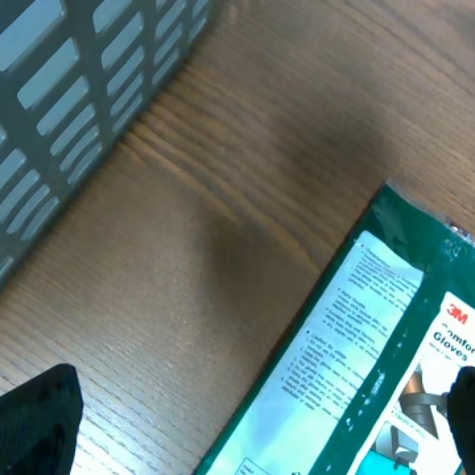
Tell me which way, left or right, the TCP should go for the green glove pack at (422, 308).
right
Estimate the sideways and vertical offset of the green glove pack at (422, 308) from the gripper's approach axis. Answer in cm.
right by 10.5 cm and down by 9.2 cm
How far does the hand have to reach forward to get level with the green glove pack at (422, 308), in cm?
around 16.1 cm
